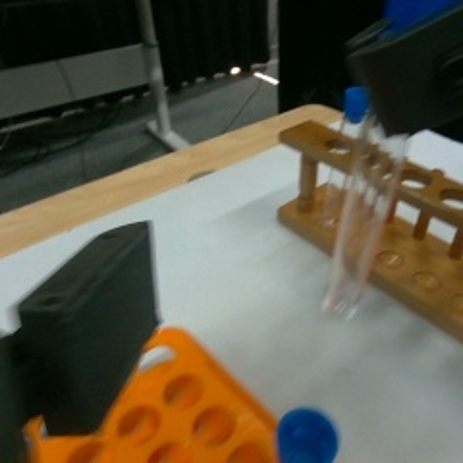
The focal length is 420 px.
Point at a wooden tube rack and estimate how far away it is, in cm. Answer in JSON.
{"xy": [427, 271], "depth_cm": 30.0}
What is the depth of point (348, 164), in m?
0.279
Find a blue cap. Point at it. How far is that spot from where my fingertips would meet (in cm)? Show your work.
Where the fingertips would meet: pixel (313, 260), depth ≈ 11.4 cm
Blue cap: pixel (307, 435), depth ≈ 10.7 cm
Forward = object depth - fingertip depth = 10.7 - 11.4 = -0.7 cm
Right of the fingertips ≈ -0.2 cm
Down from the fingertips ≈ 4.5 cm
Straight-line distance = sqrt(forward^2 + right^2 + down^2) = sqrt((-0.7)^2 + (-0.2)^2 + 4.5^2) = 4.6 cm
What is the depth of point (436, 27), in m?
0.091
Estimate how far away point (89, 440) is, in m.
0.172
